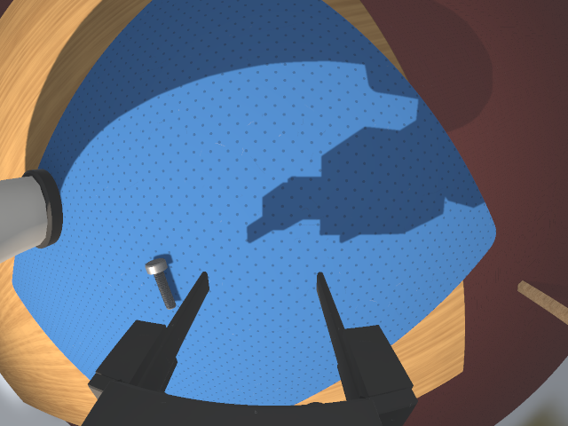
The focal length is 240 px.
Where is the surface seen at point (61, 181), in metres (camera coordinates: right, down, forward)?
(-0.233, -0.033, 0.173)

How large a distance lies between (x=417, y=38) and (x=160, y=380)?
1.23m

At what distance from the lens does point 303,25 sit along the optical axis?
150mm

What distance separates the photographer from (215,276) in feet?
0.62

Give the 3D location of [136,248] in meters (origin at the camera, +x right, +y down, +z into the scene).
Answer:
(-0.133, 0.032, 0.186)

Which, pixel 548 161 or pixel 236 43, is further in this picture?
pixel 548 161

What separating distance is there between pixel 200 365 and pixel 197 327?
57 millimetres

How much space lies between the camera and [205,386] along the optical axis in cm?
22.0

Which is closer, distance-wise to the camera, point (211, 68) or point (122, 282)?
point (211, 68)

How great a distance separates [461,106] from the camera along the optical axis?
2.593 feet

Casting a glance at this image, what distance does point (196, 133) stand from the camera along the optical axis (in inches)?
6.58

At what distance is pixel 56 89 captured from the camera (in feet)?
0.50

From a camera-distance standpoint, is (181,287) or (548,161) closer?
(181,287)

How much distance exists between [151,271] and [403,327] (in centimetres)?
24.0

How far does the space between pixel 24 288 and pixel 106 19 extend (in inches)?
15.70

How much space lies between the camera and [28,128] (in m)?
0.16

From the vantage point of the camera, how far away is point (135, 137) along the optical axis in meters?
0.17
